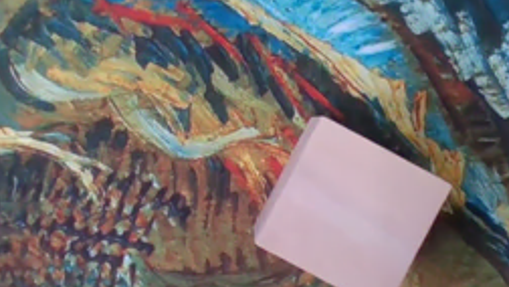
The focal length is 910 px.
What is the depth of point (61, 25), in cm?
41.6
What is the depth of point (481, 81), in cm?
41.9
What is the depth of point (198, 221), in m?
0.417
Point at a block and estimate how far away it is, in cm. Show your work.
Location: (356, 201)
Endpoints: (281, 176), (417, 247)
Apparent size = sqrt((417 - 281)^2 + (247 - 176)^2) = 153 px
Real size ≈ 6.1 cm
Depth = focal length * real size / apparent size = 910 * 6.1 / 153 = 36.3 cm
